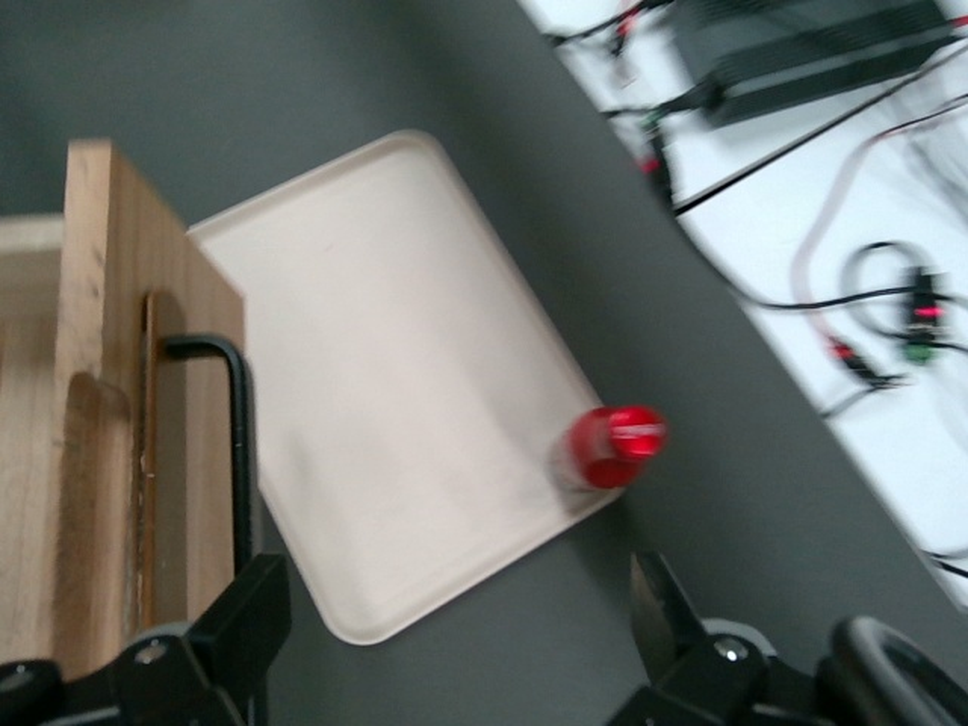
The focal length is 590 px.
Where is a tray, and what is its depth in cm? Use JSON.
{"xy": [418, 381], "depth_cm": 49.6}
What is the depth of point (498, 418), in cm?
49.2
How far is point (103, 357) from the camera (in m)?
0.204
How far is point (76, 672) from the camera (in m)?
0.188
